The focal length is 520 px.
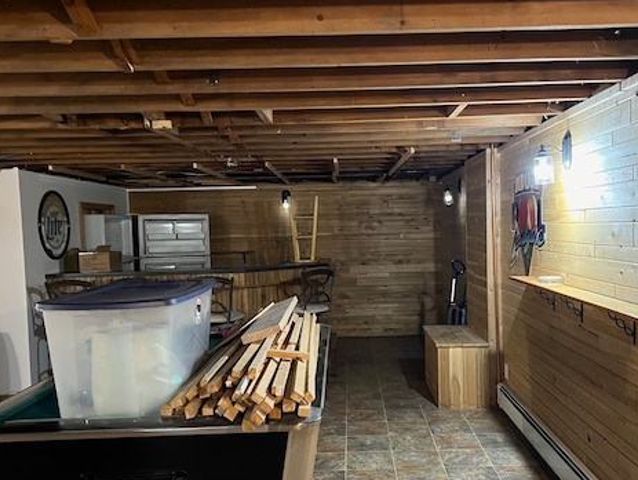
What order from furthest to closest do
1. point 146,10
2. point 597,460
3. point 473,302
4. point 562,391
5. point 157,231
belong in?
point 157,231 > point 473,302 > point 562,391 > point 597,460 > point 146,10

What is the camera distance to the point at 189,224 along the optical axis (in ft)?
25.9

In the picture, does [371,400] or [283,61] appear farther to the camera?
[371,400]

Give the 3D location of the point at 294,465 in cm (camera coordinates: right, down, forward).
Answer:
(-9, 79, 180)

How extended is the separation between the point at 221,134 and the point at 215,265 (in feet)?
16.1

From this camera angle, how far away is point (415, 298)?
326 inches

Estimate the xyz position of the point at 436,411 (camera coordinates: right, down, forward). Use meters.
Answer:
(1.06, 1.56, 4.59)

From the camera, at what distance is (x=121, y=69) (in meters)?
2.41

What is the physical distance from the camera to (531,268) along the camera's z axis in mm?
3780

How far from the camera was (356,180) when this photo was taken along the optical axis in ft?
26.8

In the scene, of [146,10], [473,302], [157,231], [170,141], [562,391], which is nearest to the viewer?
[146,10]

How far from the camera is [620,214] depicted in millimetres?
2483

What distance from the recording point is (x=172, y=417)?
1.85m

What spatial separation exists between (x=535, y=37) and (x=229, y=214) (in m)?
6.74

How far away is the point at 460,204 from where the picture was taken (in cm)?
627

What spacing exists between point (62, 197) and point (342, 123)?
446 centimetres

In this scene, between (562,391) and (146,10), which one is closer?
(146,10)

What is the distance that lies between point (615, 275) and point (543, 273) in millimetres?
1000

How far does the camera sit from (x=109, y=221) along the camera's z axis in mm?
7393

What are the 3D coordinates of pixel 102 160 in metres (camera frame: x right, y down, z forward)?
(-2.03, -0.74, 5.22)

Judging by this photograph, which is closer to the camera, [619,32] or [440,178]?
[619,32]

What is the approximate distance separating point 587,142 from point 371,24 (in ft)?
5.51

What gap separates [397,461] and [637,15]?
304 cm
